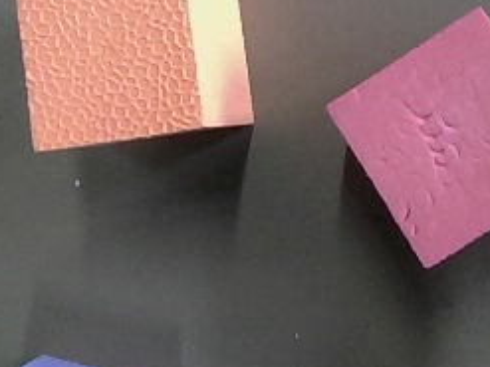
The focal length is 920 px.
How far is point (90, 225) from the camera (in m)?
0.365
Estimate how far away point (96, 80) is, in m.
0.303
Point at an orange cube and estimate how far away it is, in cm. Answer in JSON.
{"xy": [133, 44], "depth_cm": 30.2}
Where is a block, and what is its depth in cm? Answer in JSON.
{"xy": [455, 137], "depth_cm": 29.0}
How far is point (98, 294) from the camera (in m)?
0.364
